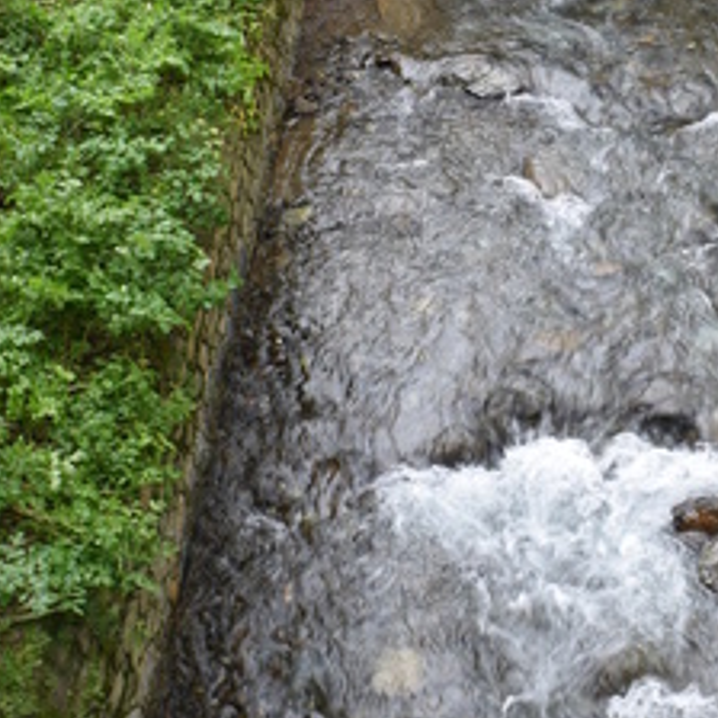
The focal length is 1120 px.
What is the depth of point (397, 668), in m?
5.207
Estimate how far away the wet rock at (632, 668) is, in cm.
513.3
